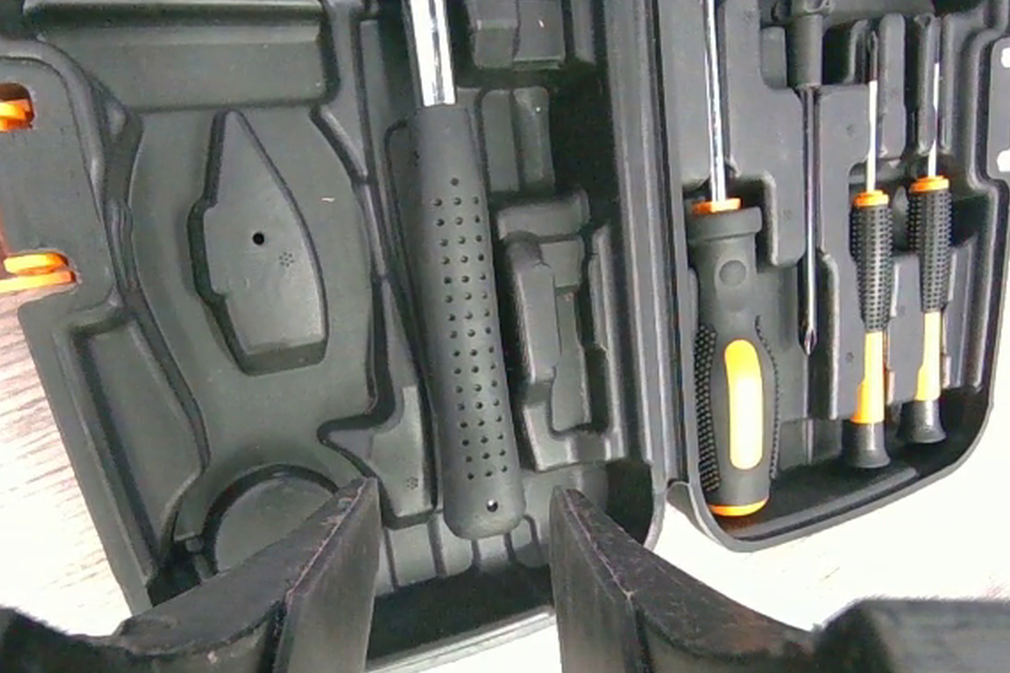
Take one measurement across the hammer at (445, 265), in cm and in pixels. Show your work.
Physical size: about 2.0 cm
Endpoints: (413, 270), (492, 260)
Apparent size = sqrt((492 - 413)^2 + (270 - 260)^2) = 80 px
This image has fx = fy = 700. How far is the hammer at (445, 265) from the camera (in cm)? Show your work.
Distance from the camera = focal length * physical size / apparent size = 700 * 2.0 / 80 = 17.5 cm
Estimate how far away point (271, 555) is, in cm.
10.1
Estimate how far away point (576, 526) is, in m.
0.116
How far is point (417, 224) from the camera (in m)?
0.173
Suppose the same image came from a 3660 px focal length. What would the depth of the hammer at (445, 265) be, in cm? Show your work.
Distance from the camera = focal length * physical size / apparent size = 3660 * 2.0 / 80 = 91.5 cm
